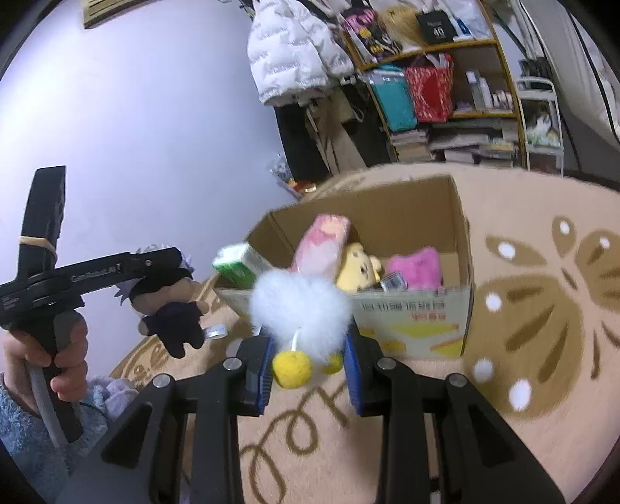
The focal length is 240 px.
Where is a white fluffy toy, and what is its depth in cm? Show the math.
Pixel: (300, 311)
Edge pixels: (271, 334), (350, 302)
Span in the image = √((350 - 271)² + (334 - 302)²) = 85 px
Actual span ≈ 3.6 cm
Distance = focal length × actual span / span in the image = 240 × 3.6 / 85 = 10.2 cm
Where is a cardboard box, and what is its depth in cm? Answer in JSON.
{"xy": [410, 321], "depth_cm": 15.5}
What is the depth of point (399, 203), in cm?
24.4
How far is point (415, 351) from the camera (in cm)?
18.6
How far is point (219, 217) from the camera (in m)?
1.216
